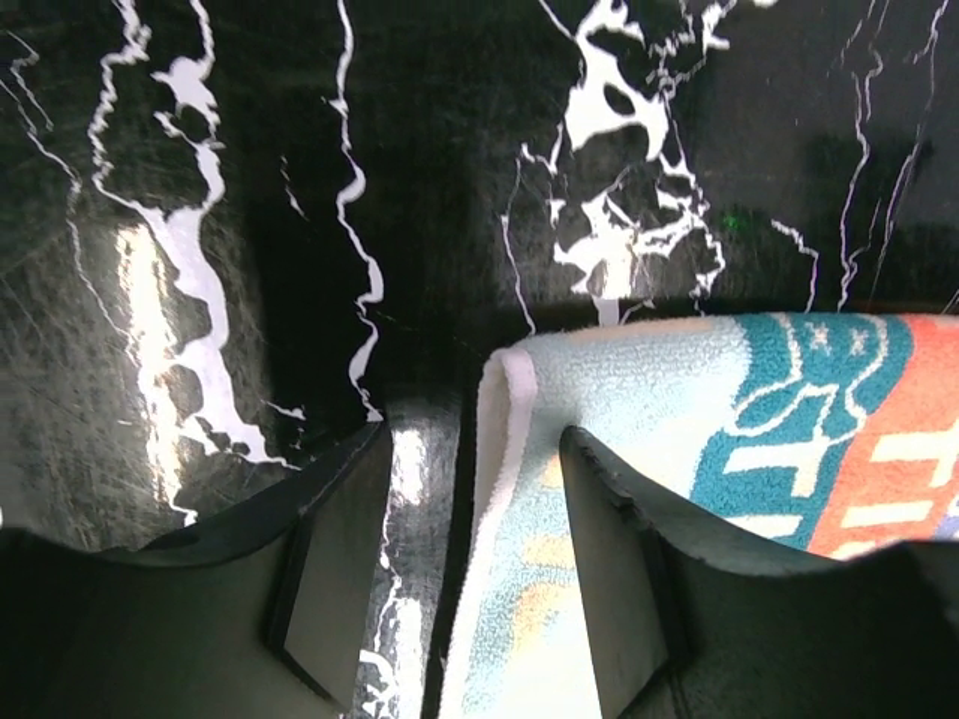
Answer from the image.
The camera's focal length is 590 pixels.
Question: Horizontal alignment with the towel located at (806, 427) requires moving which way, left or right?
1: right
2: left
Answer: 1

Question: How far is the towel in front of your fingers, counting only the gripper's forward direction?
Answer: 0.7 in

